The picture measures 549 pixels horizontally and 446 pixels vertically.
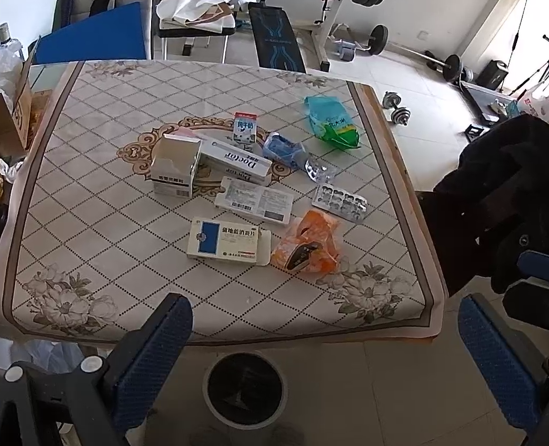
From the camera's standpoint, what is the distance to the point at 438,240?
42.64 inches

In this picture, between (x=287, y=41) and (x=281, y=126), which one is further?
(x=287, y=41)

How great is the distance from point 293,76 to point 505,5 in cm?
287.5

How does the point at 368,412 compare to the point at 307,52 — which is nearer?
the point at 368,412

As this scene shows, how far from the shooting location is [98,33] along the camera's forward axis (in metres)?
0.862

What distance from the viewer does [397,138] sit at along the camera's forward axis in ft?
6.314

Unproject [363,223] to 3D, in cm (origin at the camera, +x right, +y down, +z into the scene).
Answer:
(17.9, 0.1, 63.4)

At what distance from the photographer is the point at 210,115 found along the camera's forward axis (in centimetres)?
69.1

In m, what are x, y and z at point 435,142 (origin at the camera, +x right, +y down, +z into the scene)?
(1.122, -0.558, 2.012)

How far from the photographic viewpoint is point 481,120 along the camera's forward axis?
93.60 inches

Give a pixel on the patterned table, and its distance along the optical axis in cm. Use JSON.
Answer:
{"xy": [73, 223], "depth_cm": 50.2}

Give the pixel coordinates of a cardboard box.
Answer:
(0, 107)

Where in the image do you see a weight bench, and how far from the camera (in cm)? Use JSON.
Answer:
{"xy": [278, 38], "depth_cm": 190.7}

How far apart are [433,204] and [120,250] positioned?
3.621ft

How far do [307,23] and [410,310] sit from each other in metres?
2.476

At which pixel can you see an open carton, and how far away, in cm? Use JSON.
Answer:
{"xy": [173, 164], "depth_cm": 51.8}

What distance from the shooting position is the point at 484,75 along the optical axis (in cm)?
271.6

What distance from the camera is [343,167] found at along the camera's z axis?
69.7 centimetres

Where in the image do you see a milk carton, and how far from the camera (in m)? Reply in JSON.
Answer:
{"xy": [244, 125], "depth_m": 0.662}

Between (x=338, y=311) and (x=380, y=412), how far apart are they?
2.872 ft

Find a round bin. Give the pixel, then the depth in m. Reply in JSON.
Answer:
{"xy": [244, 387], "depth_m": 1.005}

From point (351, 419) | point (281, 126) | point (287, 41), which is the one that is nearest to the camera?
point (281, 126)

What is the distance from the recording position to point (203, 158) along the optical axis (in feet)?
1.993
